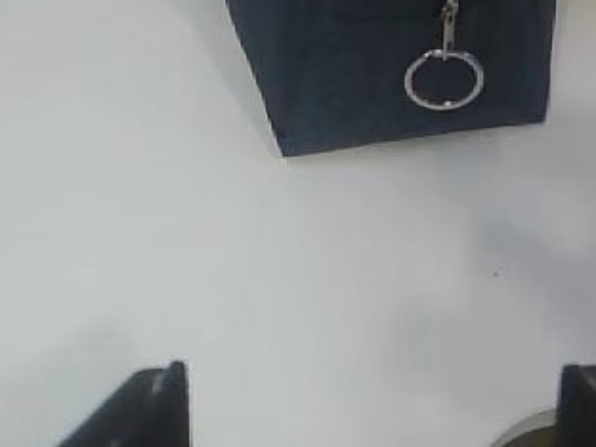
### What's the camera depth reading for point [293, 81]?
339 mm

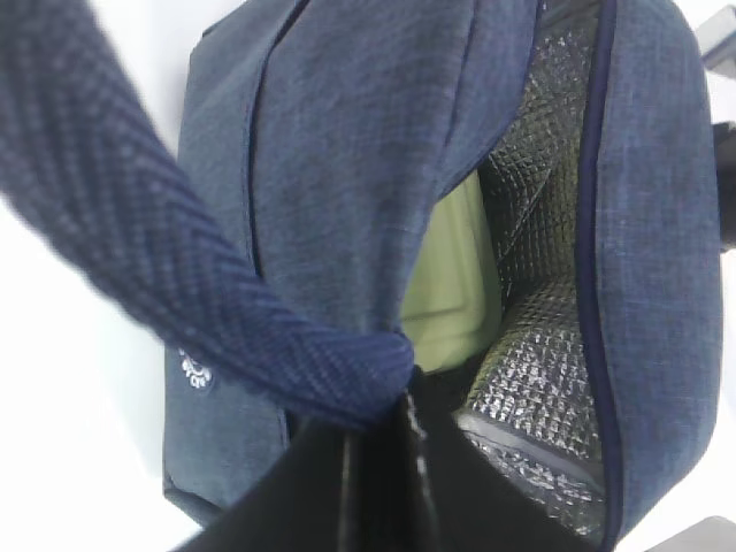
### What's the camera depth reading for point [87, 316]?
255 mm

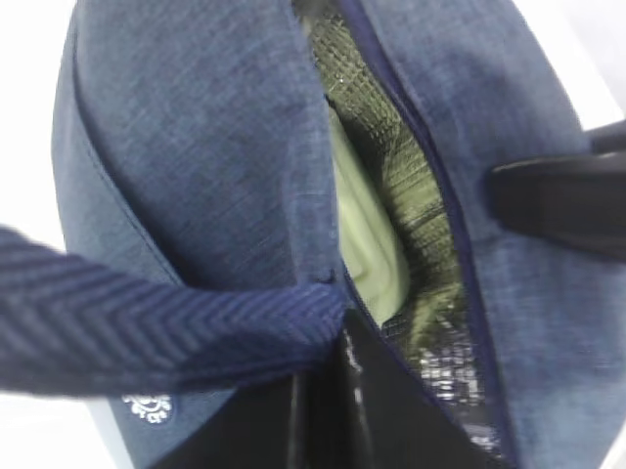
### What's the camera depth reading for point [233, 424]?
74 mm

